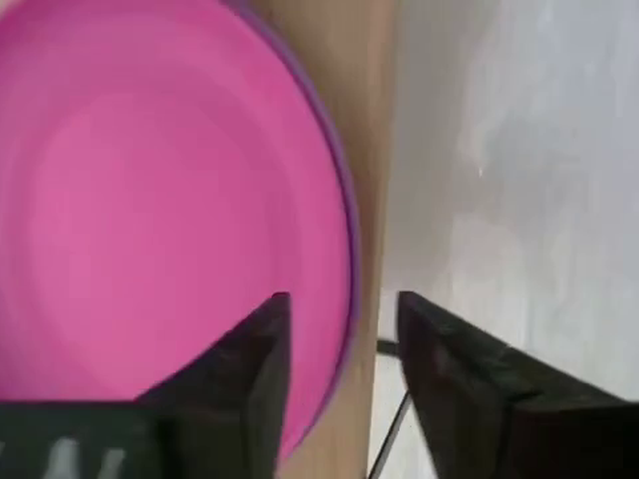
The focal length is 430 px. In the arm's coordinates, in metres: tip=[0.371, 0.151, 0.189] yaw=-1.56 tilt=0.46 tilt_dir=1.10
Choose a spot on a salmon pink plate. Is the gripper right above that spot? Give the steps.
Salmon pink plate: at (136, 204)
Where the gripper would land: (390, 280)
Offset right in the picture ≈ -0.110 m
Offset up in the picture ≈ 0.026 m
Picture right, in the arm's axes = (cos(yaw), sin(yaw)) = (cos(-1.56), sin(-1.56)) = (0.011, -1.000)
Picture up, in the arm's axes = (-sin(yaw), cos(yaw)) = (1.000, 0.011)
Move = offset right * picture right + offset up * picture up = -0.110 * (0.011, -1.000) + 0.026 * (1.000, 0.011) = (0.025, 0.110) m
New position = tip + move = (0.371, 0.151) + (0.025, 0.110) = (0.396, 0.261) m
Length of the move = sqrt(0.025^2 + 0.110^2) = 0.113 m
Lined up (within 0.02 m)? 0.113 >= 0.02, so no
